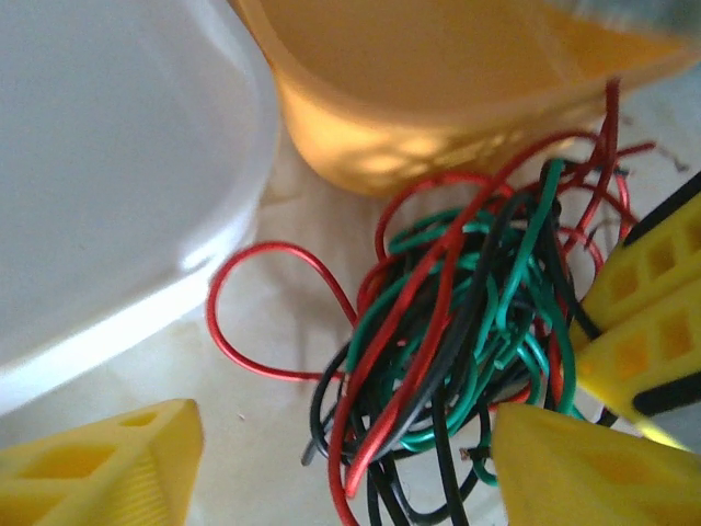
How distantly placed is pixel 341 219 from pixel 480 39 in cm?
11.8

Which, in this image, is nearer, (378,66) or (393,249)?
(393,249)

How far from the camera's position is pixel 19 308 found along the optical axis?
148 mm

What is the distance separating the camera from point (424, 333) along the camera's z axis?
117 millimetres

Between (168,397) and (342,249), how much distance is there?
0.267 ft

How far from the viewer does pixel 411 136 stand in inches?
4.70

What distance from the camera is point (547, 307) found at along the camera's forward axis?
122mm

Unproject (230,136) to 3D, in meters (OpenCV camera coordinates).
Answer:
(-0.045, -0.052, 0.172)

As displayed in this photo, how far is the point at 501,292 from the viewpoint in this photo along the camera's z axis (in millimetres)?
122

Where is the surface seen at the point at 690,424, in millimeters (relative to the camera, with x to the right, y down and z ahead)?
(63, 29, 77)

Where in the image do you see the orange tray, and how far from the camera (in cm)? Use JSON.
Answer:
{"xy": [438, 122], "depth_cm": 11.3}

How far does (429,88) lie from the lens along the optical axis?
19.4 centimetres

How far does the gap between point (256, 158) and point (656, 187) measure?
0.603 ft

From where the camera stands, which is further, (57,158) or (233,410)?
(57,158)

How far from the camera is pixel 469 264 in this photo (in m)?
0.124

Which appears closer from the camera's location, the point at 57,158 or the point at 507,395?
the point at 507,395

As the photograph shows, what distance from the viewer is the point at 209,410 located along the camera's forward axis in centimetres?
14.5

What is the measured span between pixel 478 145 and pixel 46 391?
0.160m
